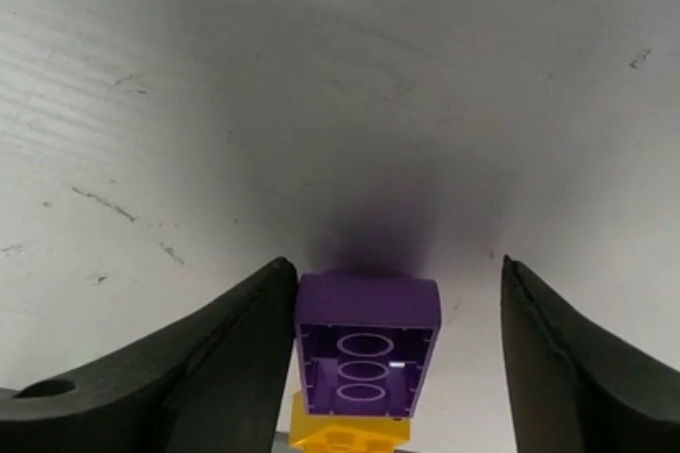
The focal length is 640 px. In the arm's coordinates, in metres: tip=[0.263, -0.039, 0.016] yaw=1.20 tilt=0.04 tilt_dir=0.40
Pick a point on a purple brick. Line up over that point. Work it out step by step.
Purple brick: pixel (366, 355)
Going straight down, the gripper lands at: (397, 271)
Offset right in the image ≈ -0.008 m
Offset up in the image ≈ -0.017 m
Image right, in the arm's axes = (cos(yaw), sin(yaw)) = (cos(1.20), sin(1.20)) = (0.362, 0.932)
Image up, in the arm's axes = (-sin(yaw), cos(yaw)) = (-0.932, 0.362)
Move = offset right × image right + offset up × image up = -0.008 × (0.362, 0.932) + (-0.017) × (-0.932, 0.362) = (0.013, -0.014) m
New position = tip + move = (0.263, -0.039) + (0.013, -0.014) = (0.276, -0.053) m
Length of the move = √(0.013² + (-0.014)²) = 0.019 m
Lined up before moving (within 0.02 m)? 0.019 < 0.02, so yes
